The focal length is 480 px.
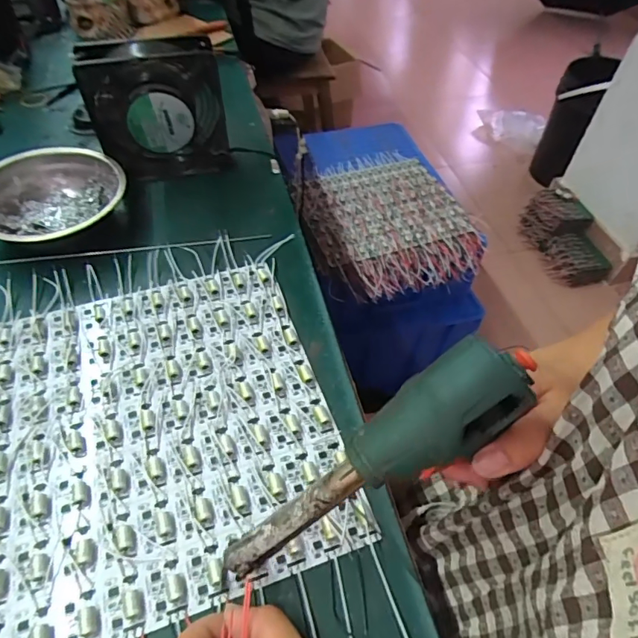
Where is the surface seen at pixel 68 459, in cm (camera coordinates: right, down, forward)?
(-15.8, 8.9, 30.0)

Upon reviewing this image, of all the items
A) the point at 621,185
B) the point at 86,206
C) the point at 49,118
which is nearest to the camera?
the point at 86,206

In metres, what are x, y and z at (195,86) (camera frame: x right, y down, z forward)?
(-0.115, -0.217, 0.445)

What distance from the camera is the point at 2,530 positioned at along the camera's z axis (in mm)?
272

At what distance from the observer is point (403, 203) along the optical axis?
934 mm

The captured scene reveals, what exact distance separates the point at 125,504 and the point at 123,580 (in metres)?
0.041

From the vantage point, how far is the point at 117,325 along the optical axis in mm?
370

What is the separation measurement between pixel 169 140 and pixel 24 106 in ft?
0.842

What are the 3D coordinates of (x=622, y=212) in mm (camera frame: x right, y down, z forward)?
(931, -326, 1457)

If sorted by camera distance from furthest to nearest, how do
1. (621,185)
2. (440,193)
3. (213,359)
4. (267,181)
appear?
(621,185)
(440,193)
(267,181)
(213,359)

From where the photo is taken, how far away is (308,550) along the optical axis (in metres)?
0.273

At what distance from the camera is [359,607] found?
0.256 metres

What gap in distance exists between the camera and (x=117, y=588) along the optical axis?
0.257m

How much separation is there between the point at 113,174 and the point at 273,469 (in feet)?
1.065

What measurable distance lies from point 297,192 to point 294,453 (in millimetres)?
733

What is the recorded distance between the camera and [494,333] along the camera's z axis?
1517 mm

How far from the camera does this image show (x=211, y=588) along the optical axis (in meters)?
0.259

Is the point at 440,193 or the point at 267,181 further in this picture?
the point at 440,193

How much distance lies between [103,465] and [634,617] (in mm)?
279

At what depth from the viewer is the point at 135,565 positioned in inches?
10.40

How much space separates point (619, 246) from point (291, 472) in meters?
1.634

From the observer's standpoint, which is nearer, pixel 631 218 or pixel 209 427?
pixel 209 427

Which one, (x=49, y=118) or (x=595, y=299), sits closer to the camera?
(x=49, y=118)
